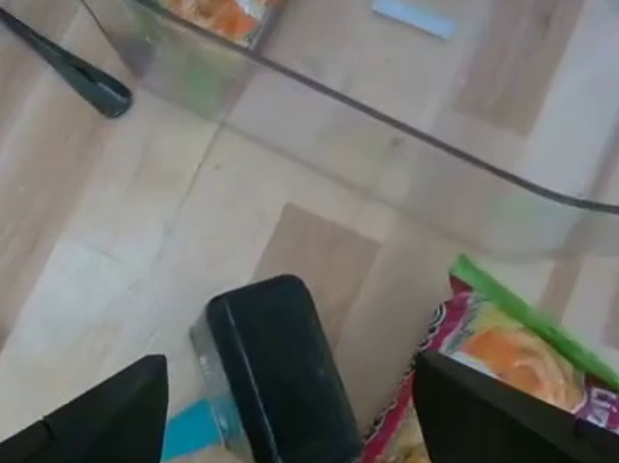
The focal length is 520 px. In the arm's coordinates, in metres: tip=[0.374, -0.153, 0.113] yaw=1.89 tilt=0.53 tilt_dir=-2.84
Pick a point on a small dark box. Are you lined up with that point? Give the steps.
Small dark box: at (279, 378)
Spot straight below the gripper: (287, 378)
Offset right in the picture ~ -0.002 m
Offset up in the picture ~ 0.000 m
Picture right, in the arm's axes = (cos(yaw), sin(yaw)) = (cos(1.89), sin(1.89)) = (-0.314, 0.949)
Picture up, in the arm's axes = (-sin(yaw), cos(yaw)) = (-0.949, -0.314)
Move = offset right * picture right + offset up * picture up = -0.002 * (-0.314, 0.949) + 0.000 * (-0.949, -0.314) = (0.001, -0.002) m
Target = tip + move = (0.374, -0.153) + (0.001, -0.002) = (0.375, -0.155) m
Distance to move = sqrt(0.001**2 + (-0.002)**2) = 0.002 m
Lined up (within 0.02 m)? 0.002 < 0.02, so yes
